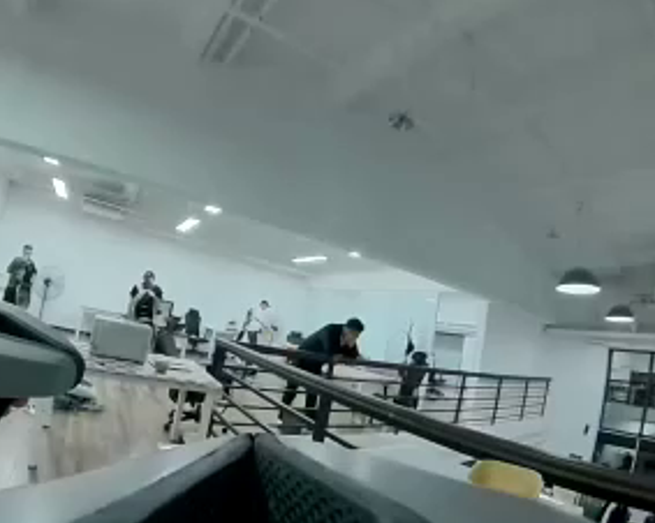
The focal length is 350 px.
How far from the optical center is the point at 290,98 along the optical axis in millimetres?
3078

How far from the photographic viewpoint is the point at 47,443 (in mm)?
1904

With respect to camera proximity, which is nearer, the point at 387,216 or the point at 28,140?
the point at 28,140

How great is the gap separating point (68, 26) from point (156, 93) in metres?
1.000

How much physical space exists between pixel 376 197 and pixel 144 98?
2.345 meters

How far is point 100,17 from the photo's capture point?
7.206ft

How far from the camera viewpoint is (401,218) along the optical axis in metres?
3.697

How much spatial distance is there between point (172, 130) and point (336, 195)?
1.613 m

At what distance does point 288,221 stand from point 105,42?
2.244m

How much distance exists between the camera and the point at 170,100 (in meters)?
2.563

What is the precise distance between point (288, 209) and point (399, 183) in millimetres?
1249

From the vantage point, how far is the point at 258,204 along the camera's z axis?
300.3cm

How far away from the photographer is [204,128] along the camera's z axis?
2.726m

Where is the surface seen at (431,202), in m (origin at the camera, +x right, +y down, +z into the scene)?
(1.148, -0.643, 3.823)

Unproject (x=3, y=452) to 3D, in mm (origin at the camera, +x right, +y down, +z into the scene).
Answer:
(-2123, 1314, 1536)

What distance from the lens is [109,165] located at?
2331 millimetres

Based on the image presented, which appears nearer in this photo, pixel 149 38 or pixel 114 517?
pixel 114 517

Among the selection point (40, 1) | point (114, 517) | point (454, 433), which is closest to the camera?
point (114, 517)

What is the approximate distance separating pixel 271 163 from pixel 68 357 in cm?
304.3

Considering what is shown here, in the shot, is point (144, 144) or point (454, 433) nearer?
point (454, 433)

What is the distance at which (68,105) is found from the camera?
2134 mm

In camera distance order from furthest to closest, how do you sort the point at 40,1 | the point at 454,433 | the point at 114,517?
the point at 40,1 → the point at 454,433 → the point at 114,517

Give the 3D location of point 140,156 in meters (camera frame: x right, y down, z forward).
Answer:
(-1.470, -0.862, 2.460)
